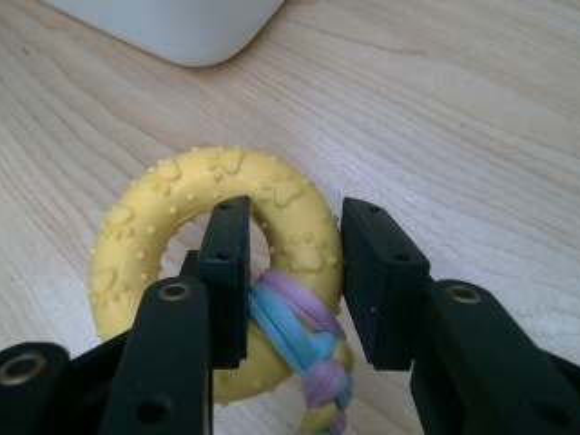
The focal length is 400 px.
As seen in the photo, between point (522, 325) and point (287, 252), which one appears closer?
point (287, 252)

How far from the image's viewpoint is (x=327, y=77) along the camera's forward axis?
0.190 metres

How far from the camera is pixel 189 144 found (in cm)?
18.5

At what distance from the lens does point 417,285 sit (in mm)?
76

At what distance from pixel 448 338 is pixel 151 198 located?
7.5cm

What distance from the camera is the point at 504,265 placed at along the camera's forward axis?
0.502ft

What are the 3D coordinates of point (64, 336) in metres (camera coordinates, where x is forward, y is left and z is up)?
(0.161, 0.096, -0.051)

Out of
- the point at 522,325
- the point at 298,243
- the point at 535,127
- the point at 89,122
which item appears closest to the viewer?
the point at 298,243

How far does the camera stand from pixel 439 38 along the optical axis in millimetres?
190

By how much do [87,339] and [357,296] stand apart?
4.95 inches

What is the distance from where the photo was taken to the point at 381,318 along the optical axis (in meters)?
0.078

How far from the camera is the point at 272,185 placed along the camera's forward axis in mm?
100

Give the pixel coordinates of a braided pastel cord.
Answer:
[307, 341]

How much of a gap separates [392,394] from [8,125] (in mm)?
228

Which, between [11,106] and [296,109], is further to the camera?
[11,106]

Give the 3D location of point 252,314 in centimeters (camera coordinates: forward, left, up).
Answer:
(8.8, 0.8, -2.2)

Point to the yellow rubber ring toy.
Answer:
(303, 220)

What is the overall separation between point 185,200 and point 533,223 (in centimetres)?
13.3

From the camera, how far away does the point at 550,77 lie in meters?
0.177
